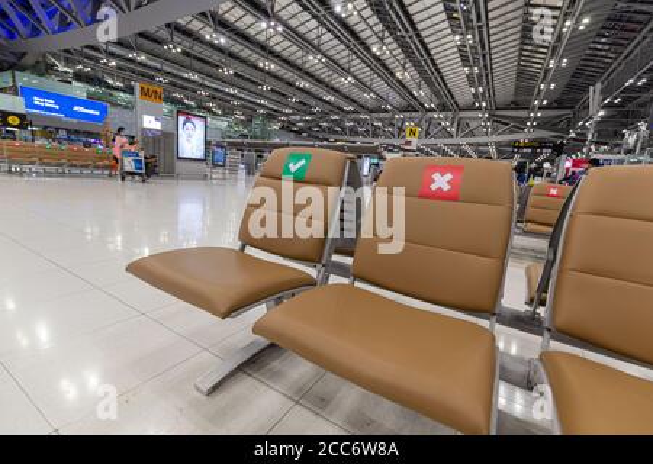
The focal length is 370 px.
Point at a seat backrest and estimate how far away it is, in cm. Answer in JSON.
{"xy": [444, 232], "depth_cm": 107.5}
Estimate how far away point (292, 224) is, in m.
1.32
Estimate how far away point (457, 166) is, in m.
1.10
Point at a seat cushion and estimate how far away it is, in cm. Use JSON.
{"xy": [393, 351], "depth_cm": 76.7}
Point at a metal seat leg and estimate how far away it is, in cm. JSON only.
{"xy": [230, 366], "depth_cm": 111.0}
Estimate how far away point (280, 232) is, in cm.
134.0
